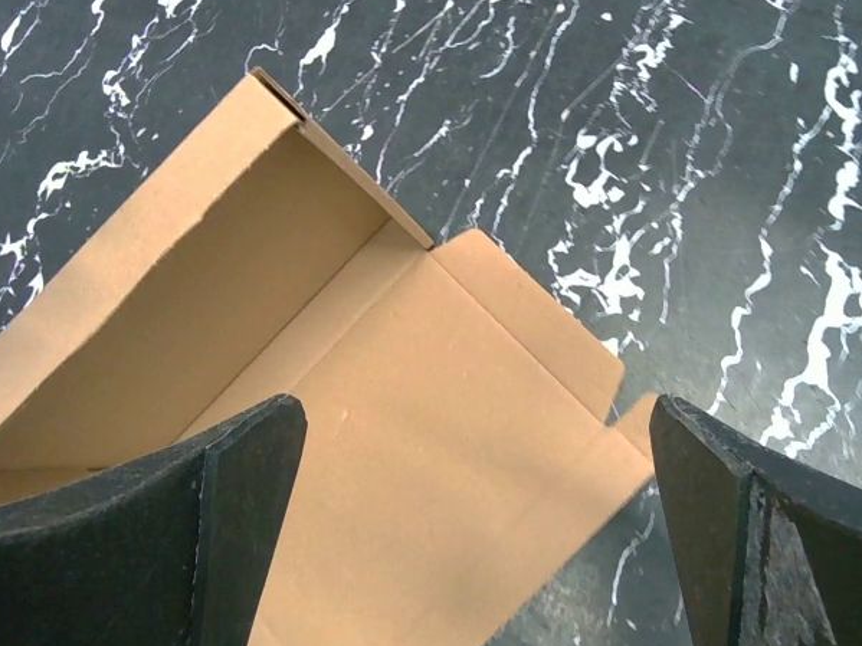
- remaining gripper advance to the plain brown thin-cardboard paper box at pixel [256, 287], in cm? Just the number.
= 12.5
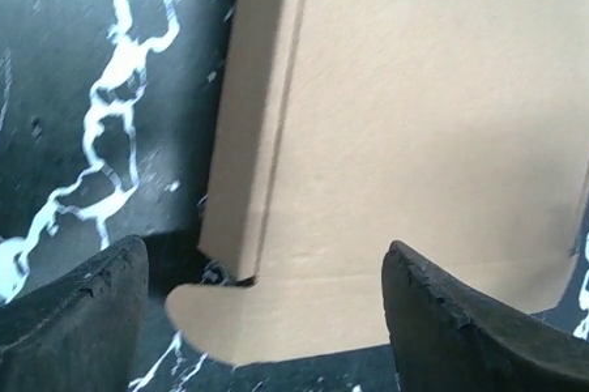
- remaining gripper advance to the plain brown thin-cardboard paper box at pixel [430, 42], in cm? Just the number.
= 8.1
